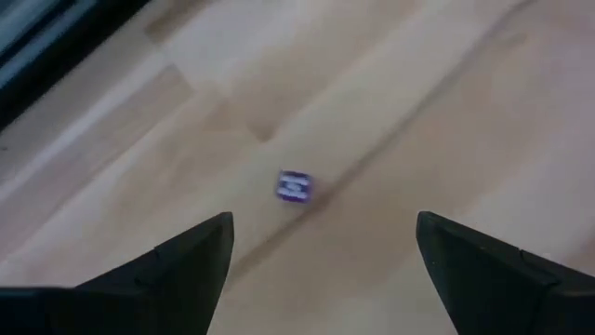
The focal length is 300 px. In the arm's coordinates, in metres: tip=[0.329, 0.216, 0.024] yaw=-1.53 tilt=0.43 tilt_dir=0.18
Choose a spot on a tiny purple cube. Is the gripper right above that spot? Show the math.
Tiny purple cube: at (294, 186)
Where the gripper would land: (326, 215)
Offset right in the picture ~ -0.014 m
Offset up in the picture ~ 0.014 m
Picture right, in the arm's axes = (cos(yaw), sin(yaw)) = (cos(-1.53), sin(-1.53)) = (0.041, -0.999)
Picture up, in the arm's axes = (-sin(yaw), cos(yaw)) = (0.999, 0.041)
Move = offset right * picture right + offset up * picture up = -0.014 * (0.041, -0.999) + 0.014 * (0.999, 0.041) = (0.013, 0.015) m
New position = tip + move = (0.329, 0.216) + (0.013, 0.015) = (0.342, 0.231) m
Distance to move = sqrt(0.013**2 + 0.015**2) = 0.01985 m
Lined up (within 0.02 m)? 0.01985 < 0.02, so yes
